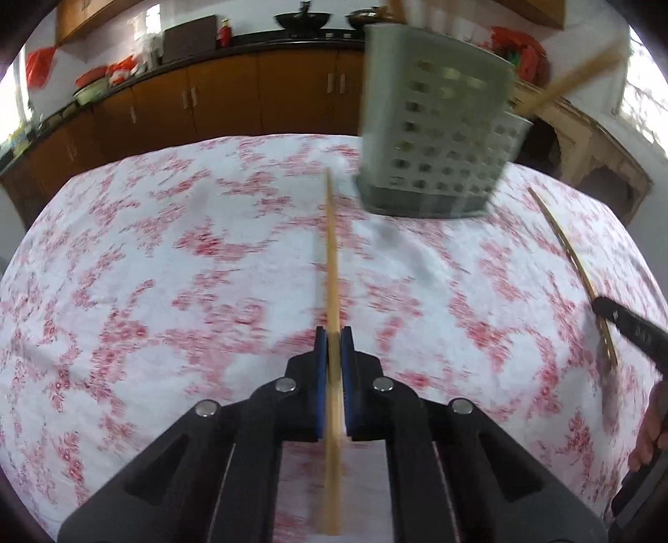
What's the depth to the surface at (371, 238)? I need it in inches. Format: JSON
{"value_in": 7.1}

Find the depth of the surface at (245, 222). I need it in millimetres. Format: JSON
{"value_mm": 185}

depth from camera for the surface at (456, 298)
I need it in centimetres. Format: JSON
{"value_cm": 15.1}

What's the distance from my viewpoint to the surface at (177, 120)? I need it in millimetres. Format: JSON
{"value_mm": 1031}

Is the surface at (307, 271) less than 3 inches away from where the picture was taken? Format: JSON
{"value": false}

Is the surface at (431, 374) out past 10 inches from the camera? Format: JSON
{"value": false}

